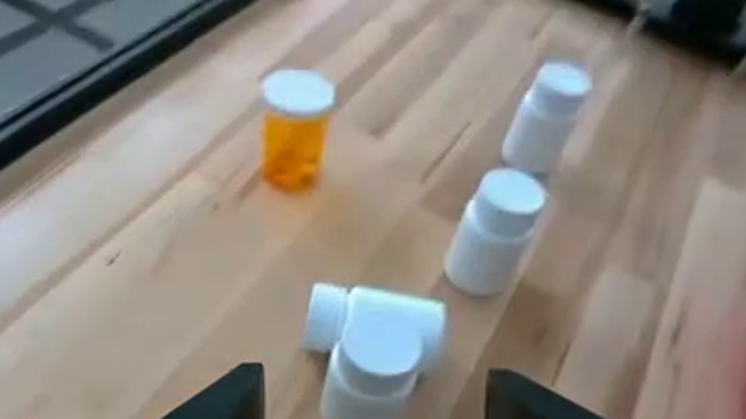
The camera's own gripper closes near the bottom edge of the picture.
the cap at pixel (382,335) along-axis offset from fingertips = 6 inches
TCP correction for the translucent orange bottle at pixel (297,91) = 1 inch to the left; 2 inches up
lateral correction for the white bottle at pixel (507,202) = Right
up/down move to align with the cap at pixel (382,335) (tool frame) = 2 inches down
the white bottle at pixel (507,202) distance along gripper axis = 9 inches
